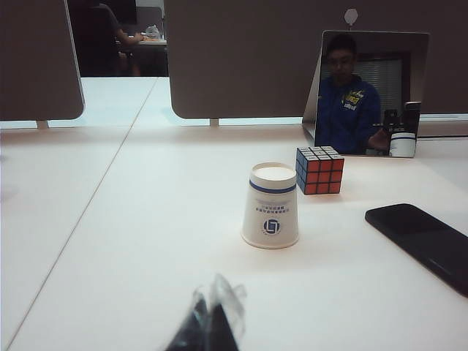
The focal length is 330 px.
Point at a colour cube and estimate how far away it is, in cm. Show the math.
Location: (319, 164)
Endpoints: (319, 147), (319, 193)
Apparent span = 193 - 147 = 46 px
Actual span ≈ 7.3 cm
Distance from the camera = focal length × actual span / apparent span = 330 × 7.3 / 46 = 52.4 cm
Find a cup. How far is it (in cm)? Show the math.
Location: (270, 217)
Endpoints: (269, 162), (269, 248)
Apparent span = 248 - 162 = 86 px
Actual span ≈ 9.9 cm
Distance from the camera = focal length × actual span / apparent span = 330 × 9.9 / 86 = 38.0 cm
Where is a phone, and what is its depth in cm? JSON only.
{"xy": [439, 246], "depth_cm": 37.8}
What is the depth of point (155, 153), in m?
0.644
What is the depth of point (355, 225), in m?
0.432
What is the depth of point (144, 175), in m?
0.554
